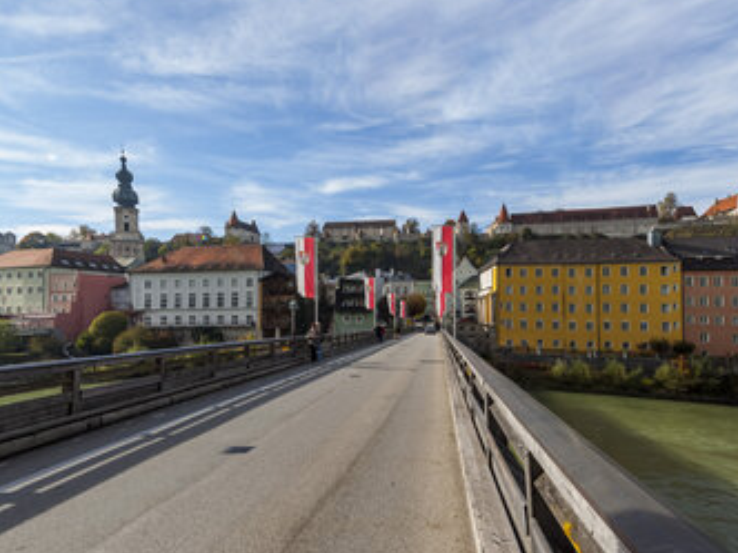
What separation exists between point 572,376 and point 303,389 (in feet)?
104

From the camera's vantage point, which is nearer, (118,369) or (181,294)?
(118,369)

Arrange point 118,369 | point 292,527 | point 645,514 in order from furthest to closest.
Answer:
point 118,369 → point 292,527 → point 645,514

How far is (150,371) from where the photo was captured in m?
8.93

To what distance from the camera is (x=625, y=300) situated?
47.2 meters

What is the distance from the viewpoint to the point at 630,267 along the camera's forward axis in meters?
47.5

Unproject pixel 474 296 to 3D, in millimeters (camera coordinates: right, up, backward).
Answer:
(17792, -3528, -78751)

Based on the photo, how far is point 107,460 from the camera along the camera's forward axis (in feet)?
17.3

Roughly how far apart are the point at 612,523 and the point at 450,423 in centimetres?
647

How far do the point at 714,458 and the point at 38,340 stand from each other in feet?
192

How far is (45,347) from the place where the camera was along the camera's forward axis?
169 feet

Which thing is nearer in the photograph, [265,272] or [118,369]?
[118,369]

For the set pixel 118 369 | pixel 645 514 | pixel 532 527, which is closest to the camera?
pixel 645 514

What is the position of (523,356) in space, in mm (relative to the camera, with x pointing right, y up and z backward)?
(14150, -7379, -42801)

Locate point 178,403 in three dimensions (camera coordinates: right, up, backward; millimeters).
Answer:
(-3509, -2379, -8969)

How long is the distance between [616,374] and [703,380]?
596 cm

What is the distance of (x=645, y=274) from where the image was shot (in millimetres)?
46762

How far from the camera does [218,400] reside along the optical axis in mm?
9236

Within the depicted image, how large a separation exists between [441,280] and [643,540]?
2070 cm

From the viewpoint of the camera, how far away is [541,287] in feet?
166

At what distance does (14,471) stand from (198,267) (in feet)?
178

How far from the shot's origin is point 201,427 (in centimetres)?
697

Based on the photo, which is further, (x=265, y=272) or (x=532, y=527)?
(x=265, y=272)
